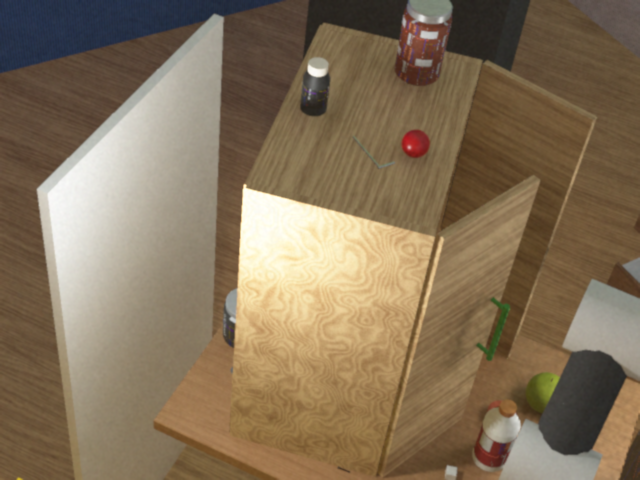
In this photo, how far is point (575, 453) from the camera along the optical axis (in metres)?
1.477

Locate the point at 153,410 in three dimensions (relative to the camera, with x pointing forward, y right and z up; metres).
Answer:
(2.506, -0.391, -0.401)

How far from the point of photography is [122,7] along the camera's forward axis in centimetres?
397.2

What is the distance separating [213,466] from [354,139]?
1465 mm

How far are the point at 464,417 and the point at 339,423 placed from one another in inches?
12.33

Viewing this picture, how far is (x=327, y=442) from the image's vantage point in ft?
6.247

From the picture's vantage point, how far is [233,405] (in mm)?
1901

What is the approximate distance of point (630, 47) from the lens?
4359 mm

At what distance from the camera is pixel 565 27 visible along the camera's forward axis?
4440mm

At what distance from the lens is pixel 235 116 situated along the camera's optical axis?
3.838 meters

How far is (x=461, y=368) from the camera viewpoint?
6.134 feet

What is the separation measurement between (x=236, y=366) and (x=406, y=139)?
1.684ft

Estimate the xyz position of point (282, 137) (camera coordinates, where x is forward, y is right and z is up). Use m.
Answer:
(1.608, -0.057, 0.155)

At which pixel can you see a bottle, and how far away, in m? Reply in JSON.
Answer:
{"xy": [496, 437], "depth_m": 1.895}

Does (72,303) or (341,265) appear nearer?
(341,265)

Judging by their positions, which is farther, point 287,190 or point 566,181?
point 566,181

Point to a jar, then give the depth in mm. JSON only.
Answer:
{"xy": [423, 41], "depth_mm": 1659}

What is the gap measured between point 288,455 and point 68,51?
2.463m

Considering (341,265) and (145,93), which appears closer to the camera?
(341,265)
